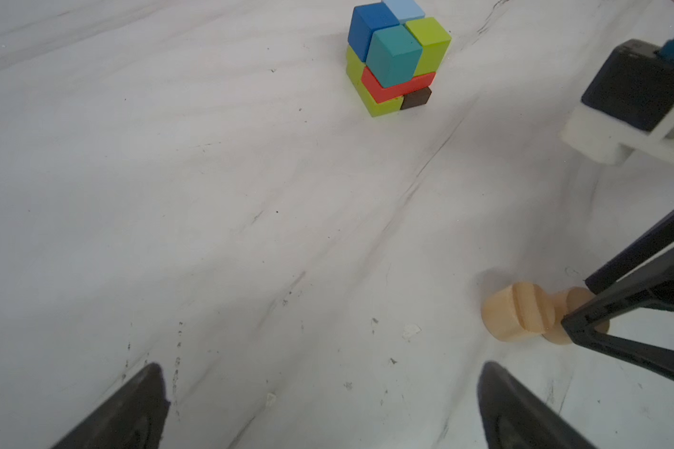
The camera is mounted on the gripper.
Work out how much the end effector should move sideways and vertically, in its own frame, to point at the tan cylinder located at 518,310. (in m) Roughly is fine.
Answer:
0.12 m to the right / 0.05 m down
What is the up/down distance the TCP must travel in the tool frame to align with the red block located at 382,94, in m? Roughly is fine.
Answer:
0.04 m up
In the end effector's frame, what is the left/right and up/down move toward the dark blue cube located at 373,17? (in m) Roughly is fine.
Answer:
0.05 m to the right / 0.09 m up
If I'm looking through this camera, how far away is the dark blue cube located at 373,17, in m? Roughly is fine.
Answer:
0.27 m
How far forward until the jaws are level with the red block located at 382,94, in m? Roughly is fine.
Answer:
0.22 m
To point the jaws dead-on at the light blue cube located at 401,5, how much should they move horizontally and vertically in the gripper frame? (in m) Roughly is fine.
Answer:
0.07 m to the right / 0.10 m up
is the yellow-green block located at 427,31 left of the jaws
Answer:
no
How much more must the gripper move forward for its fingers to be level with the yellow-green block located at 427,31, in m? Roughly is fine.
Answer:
0.23 m
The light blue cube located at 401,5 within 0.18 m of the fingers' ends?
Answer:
no
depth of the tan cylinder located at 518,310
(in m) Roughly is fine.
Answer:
0.19 m
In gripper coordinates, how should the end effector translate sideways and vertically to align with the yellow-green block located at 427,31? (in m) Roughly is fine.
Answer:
0.09 m to the right / 0.09 m up
